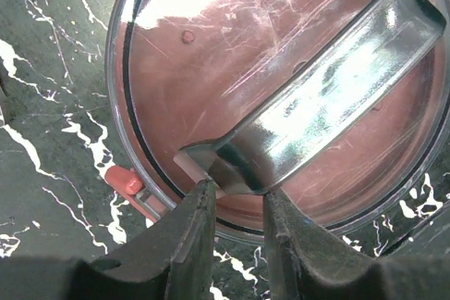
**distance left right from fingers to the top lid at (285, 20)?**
right: 1.8 cm

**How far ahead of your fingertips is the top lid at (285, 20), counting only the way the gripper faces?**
4.7 cm

